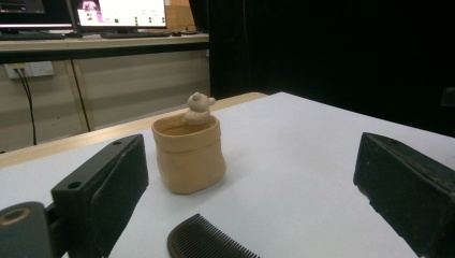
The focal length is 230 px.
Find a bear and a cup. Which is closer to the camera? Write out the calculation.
Bear: pixel (199, 108), depth ≈ 27.9 cm
Cup: pixel (187, 156), depth ≈ 24.9 cm
Depths: 24.9 < 27.9
Answer: cup
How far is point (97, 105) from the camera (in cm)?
136.6
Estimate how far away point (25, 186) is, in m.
0.276
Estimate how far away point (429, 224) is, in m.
0.062
